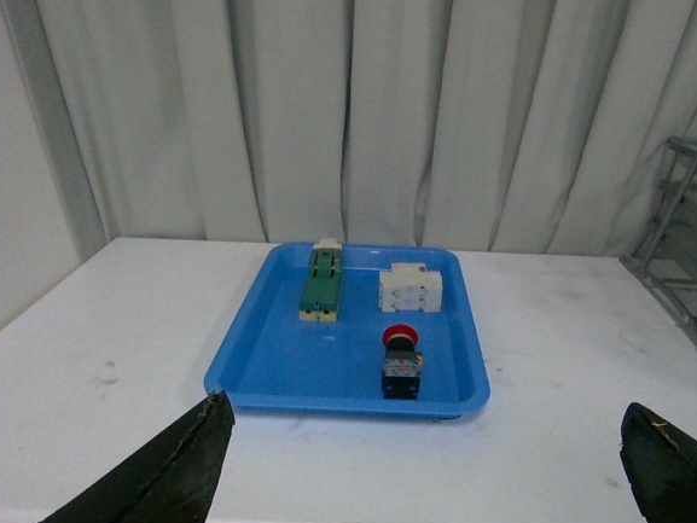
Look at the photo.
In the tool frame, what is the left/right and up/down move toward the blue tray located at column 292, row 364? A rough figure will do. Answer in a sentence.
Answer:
To line the gripper up with the blue tray located at column 292, row 364 in its own frame, it should move 10 centimeters left and 25 centimeters down.
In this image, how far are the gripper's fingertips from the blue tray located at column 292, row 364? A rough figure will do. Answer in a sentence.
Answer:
Right now, the blue tray located at column 292, row 364 is 42 centimeters from the gripper tips.
